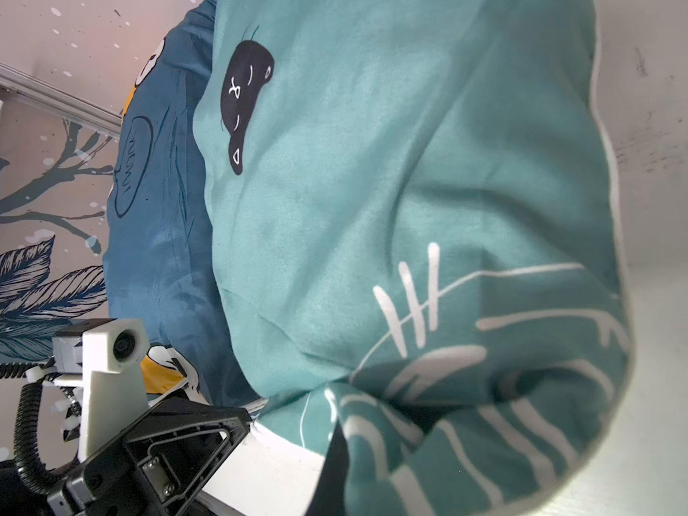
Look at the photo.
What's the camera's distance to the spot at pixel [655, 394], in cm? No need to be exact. It's about 15 centimetres away.
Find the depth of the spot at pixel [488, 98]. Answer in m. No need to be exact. That's 0.08 metres.
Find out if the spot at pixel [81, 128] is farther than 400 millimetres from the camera Yes.
